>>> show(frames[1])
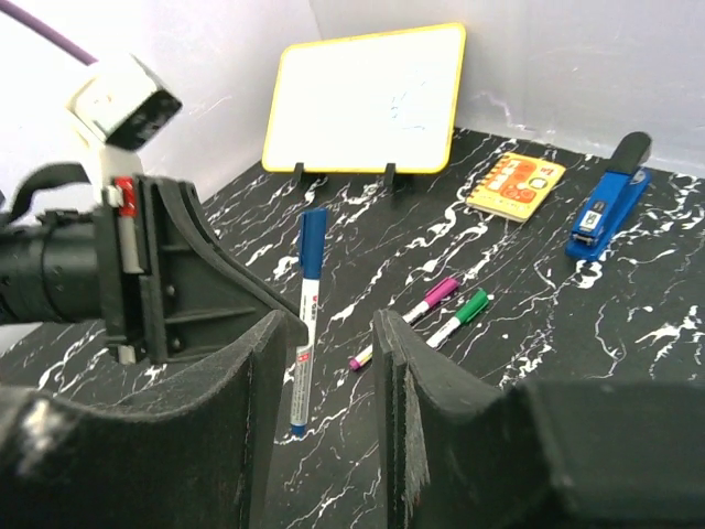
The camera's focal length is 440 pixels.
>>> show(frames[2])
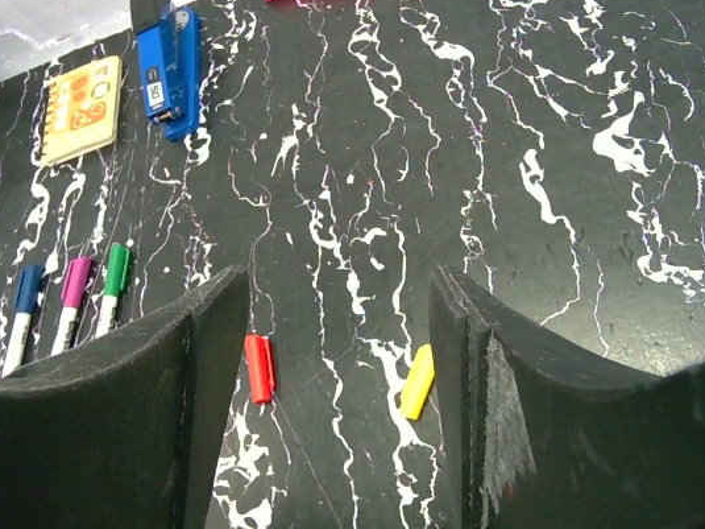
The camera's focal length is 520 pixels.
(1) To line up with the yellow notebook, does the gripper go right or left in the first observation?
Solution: right
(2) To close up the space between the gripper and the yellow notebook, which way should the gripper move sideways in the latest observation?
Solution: left
